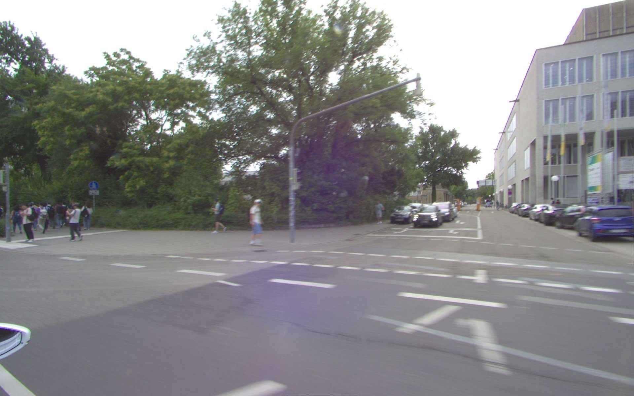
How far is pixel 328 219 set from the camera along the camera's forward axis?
22.2 meters

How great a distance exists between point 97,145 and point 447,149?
195 ft

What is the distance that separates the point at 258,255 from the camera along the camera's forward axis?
1079cm

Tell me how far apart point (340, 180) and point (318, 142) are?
10.4 feet

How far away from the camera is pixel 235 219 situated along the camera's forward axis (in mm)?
19118

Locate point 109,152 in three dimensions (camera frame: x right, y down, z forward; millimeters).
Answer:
(-16804, -3958, 26147)

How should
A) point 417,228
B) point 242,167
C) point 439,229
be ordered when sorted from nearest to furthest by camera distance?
point 439,229 < point 417,228 < point 242,167

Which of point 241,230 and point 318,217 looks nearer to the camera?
point 241,230

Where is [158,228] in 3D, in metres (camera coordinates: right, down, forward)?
(-9.27, 1.36, 18.89)

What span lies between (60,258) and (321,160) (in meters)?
16.4

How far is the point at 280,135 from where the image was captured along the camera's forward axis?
767 inches

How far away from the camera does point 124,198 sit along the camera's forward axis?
71.0ft

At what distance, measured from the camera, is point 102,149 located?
25627 mm

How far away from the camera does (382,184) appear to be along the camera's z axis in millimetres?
36052

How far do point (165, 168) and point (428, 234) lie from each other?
1677 cm

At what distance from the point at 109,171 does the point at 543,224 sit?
34945 mm

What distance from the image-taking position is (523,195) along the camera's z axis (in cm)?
5207

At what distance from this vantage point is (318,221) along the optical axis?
21.5 m

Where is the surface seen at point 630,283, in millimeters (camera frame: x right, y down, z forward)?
(6393, 1560, 6625)

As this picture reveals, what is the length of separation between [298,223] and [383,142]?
423 inches

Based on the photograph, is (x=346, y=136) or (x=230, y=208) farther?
(x=346, y=136)

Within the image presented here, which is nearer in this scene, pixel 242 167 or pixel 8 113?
pixel 242 167

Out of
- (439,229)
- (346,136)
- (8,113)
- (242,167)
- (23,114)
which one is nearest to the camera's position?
(439,229)
